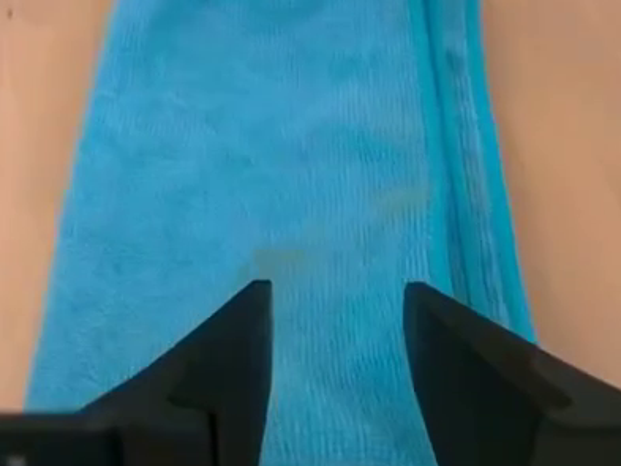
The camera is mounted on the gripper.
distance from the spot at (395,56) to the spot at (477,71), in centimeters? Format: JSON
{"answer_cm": 3.1}
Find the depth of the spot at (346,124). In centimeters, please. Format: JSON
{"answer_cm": 18.6}
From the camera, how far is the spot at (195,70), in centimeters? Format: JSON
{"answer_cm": 20.5}
